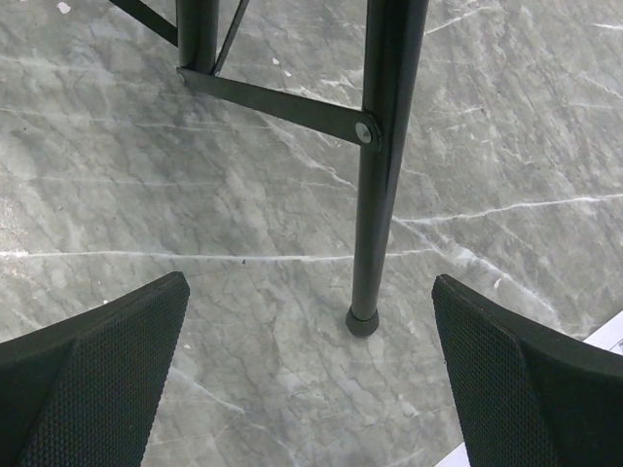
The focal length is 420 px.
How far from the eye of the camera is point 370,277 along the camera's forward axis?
186mm

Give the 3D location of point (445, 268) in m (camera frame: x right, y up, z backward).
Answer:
(0.088, -0.023, -0.275)

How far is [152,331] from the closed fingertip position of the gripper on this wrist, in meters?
0.053

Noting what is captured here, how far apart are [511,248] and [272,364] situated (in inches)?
7.15

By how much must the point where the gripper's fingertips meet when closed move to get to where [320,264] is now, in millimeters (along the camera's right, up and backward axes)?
(7, 0, -105)

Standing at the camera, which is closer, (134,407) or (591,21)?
(134,407)

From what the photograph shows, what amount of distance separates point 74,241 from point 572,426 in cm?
23.0

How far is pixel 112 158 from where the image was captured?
0.768 ft

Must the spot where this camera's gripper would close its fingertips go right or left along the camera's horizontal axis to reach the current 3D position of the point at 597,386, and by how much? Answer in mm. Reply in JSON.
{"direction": "right", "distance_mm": 43}

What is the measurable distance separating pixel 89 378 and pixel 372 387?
190 millimetres

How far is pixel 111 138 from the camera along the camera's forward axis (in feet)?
0.772

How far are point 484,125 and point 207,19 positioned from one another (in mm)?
205

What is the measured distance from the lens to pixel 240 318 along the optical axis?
238 millimetres

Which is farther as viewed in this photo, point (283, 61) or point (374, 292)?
point (283, 61)

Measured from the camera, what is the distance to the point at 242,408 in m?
0.231

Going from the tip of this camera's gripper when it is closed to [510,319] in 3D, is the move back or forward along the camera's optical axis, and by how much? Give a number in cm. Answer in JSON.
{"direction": "back", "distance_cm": 5.1}

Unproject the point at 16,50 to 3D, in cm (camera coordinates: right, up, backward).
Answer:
(-16.0, 9.9, -23.0)

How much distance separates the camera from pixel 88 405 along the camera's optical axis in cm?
9.0

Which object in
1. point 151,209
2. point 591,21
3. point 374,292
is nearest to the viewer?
point 374,292

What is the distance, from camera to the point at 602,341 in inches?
11.60

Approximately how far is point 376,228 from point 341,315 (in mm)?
111

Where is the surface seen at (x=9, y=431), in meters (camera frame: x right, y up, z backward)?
(-0.048, -0.032, -0.068)

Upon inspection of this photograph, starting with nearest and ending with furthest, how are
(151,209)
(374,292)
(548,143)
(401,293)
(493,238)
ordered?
(374,292) → (151,209) → (401,293) → (493,238) → (548,143)

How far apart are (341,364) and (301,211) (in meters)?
0.094

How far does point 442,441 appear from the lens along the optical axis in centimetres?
25.6

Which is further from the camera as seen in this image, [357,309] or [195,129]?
[195,129]

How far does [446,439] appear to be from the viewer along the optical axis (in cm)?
25.7
